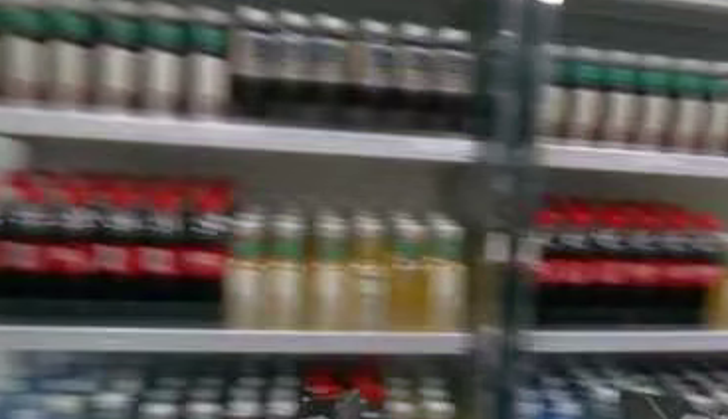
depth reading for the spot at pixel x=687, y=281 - 1.2 m
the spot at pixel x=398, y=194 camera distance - 1.5 m
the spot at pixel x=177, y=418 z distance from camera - 1.2 m
